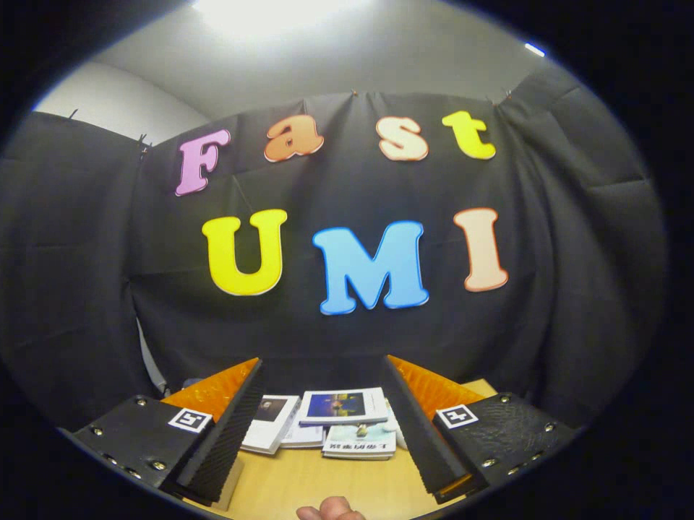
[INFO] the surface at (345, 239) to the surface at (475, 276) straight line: 0.46 meters.
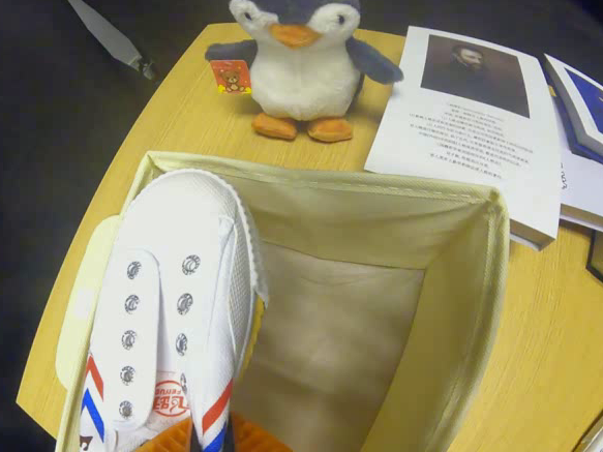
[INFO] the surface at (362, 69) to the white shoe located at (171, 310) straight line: 0.29 meters.
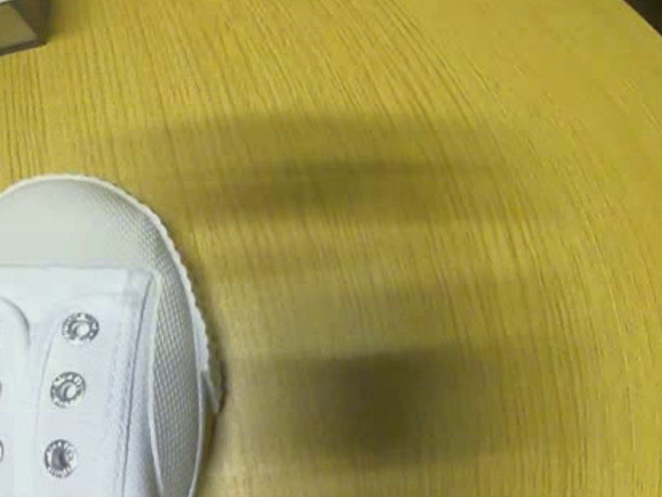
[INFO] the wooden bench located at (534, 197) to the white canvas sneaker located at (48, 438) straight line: 0.21 meters.
